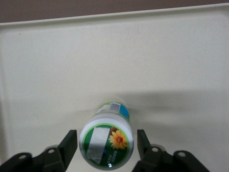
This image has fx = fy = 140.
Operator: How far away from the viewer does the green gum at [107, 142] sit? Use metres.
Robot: 0.135 m
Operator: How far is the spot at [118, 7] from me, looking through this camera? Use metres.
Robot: 0.203 m
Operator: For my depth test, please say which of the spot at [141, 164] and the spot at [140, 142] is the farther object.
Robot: the spot at [140, 142]
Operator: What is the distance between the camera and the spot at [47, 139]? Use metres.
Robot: 0.228 m
